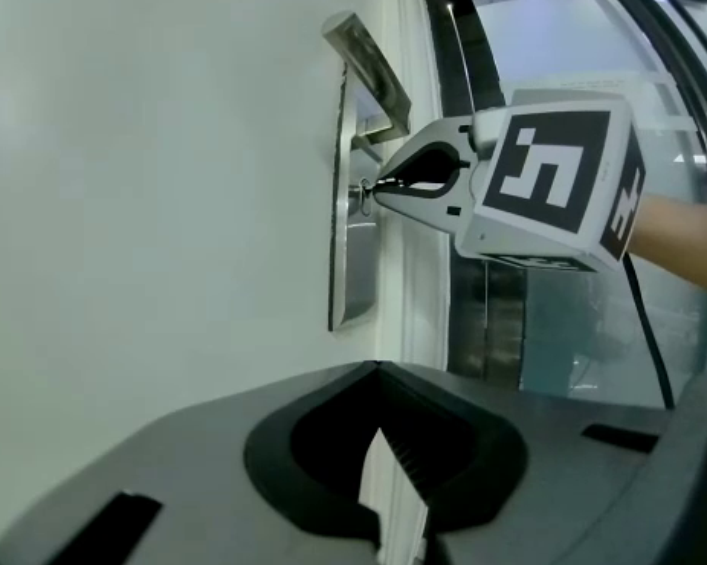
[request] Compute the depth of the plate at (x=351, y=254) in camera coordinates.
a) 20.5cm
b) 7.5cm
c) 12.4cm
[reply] a)
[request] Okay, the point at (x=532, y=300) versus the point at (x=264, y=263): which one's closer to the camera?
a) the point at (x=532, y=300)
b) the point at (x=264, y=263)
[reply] b)
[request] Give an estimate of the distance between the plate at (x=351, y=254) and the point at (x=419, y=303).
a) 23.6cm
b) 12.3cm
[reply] b)
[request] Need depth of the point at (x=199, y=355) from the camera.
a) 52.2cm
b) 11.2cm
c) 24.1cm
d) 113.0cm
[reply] b)
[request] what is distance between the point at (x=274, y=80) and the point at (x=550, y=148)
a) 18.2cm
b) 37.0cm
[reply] a)
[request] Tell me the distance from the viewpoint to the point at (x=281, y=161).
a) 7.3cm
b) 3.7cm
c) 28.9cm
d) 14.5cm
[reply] d)
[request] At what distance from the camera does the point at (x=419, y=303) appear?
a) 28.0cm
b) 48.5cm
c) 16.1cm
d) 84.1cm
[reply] a)
